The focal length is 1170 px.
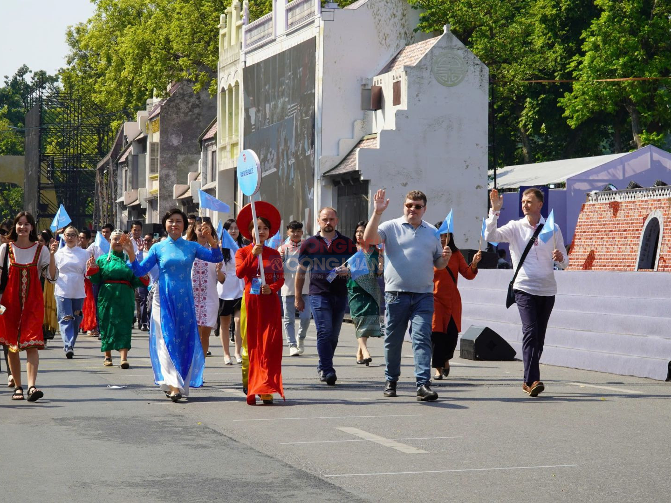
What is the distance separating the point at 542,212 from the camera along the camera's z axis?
1664 inches

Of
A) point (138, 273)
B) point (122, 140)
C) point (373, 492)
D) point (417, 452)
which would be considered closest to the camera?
point (373, 492)

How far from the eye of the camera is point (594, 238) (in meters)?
34.7

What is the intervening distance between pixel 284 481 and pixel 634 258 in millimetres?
27026

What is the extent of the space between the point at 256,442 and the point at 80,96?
6181cm

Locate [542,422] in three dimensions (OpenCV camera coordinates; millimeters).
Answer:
(1704, 1408, 9684)

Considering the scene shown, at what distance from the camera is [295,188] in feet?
125

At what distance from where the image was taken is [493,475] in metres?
7.23

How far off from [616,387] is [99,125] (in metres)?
63.4

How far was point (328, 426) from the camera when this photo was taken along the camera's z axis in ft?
31.3

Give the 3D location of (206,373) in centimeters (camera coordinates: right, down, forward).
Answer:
(-159, 151, 1448)

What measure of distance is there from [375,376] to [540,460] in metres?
6.32

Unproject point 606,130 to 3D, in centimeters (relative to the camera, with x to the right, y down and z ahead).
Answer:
(1286, -575, 5568)

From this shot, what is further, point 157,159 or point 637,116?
point 157,159

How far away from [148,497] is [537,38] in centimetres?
4772

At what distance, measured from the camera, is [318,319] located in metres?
13.2

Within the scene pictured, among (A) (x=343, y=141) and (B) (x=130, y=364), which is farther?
(A) (x=343, y=141)

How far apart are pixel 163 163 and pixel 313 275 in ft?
163

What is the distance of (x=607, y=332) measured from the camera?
14.6 metres

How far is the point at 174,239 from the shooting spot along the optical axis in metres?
11.9

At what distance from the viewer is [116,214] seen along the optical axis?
256 feet

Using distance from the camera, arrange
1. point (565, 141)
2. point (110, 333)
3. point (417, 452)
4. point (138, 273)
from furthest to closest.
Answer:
point (565, 141), point (110, 333), point (138, 273), point (417, 452)

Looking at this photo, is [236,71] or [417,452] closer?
[417,452]
